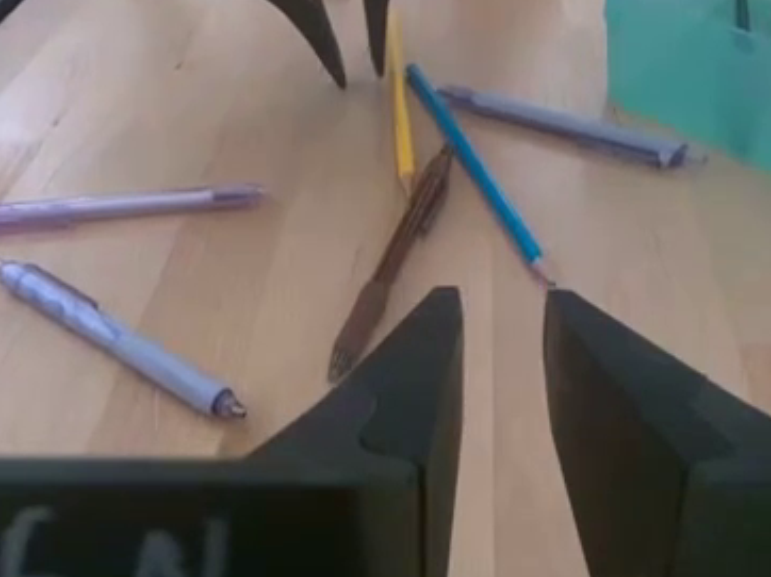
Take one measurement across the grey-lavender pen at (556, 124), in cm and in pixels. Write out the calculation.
Real span ≈ 13.3 cm
Edge pixels: (442, 95), (687, 159)
Span in the image = √((687 - 442)² + (159 - 95)²) = 253 px
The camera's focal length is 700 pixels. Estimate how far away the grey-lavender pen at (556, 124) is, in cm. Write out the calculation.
Depth = focal length · real span / span in the image = 700 · 13.3 / 253 = 36.8 cm
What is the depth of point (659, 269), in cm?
29.3
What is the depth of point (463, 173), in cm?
34.1
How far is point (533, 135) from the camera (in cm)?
36.1
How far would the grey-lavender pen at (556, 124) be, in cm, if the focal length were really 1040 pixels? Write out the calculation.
Depth = focal length · real span / span in the image = 1040 · 13.3 / 253 = 54.7 cm
